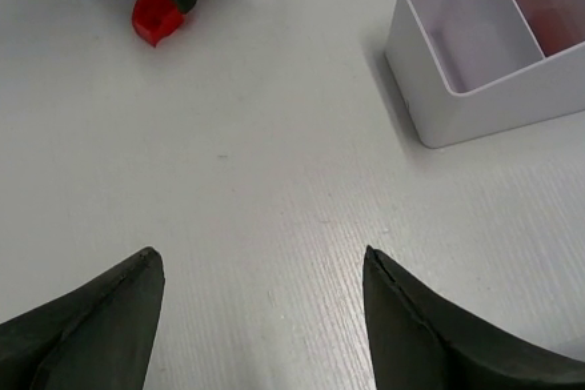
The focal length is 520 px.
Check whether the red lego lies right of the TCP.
no
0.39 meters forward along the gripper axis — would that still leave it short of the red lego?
no
